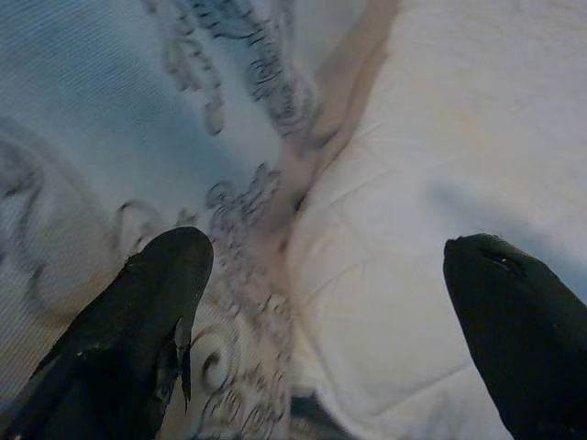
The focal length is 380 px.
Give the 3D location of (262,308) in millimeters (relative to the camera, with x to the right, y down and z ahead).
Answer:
(-24, 58, 255)

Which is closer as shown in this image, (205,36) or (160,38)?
(160,38)

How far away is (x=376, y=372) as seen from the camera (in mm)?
272

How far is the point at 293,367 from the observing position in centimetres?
27.5

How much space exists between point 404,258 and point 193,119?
0.698 ft

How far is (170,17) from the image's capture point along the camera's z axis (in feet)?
0.605

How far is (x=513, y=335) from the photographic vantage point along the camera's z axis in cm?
7.3

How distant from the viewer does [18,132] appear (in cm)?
11.6

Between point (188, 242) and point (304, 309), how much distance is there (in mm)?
228

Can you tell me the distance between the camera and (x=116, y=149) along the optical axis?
0.153 meters

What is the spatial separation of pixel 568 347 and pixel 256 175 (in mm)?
244

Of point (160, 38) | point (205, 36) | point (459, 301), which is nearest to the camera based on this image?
point (459, 301)

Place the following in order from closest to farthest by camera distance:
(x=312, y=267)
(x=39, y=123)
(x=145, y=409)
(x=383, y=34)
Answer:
1. (x=145, y=409)
2. (x=39, y=123)
3. (x=312, y=267)
4. (x=383, y=34)

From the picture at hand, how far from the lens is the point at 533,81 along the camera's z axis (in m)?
0.548

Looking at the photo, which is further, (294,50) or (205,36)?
(294,50)

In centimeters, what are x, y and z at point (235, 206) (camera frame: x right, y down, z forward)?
(-4.3, -1.1, 25.8)

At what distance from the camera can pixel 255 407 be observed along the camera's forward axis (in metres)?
0.212

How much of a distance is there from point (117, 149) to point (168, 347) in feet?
0.359

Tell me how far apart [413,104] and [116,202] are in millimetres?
469

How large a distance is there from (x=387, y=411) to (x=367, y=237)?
0.146m

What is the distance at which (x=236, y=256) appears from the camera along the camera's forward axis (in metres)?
0.257

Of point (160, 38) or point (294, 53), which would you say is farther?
point (294, 53)

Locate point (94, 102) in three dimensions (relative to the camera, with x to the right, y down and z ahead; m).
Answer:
(-0.078, -0.047, 0.143)
